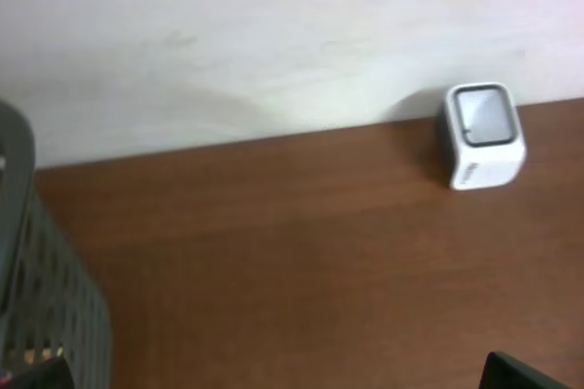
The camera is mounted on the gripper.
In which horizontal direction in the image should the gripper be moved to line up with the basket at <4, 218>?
Left.

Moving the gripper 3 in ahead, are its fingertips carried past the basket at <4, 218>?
No.

